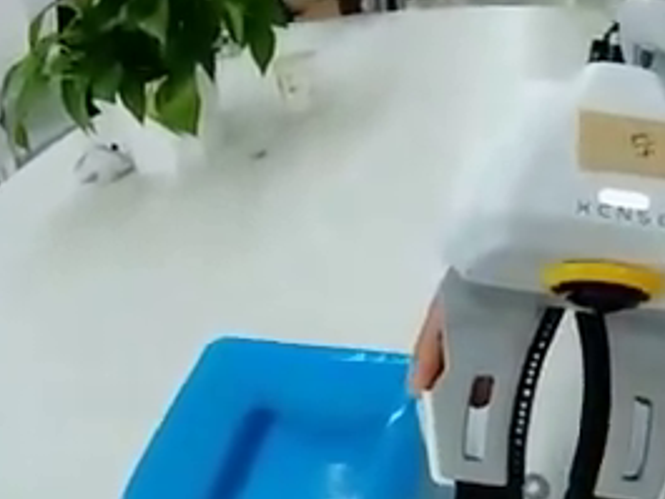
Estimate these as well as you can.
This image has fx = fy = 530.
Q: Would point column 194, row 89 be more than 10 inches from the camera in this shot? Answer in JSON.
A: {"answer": true}
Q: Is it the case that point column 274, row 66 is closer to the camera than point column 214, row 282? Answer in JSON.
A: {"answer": false}
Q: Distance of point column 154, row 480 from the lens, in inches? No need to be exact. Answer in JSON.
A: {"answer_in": 9}
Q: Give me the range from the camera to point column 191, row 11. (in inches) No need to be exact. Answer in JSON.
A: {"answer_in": 21}
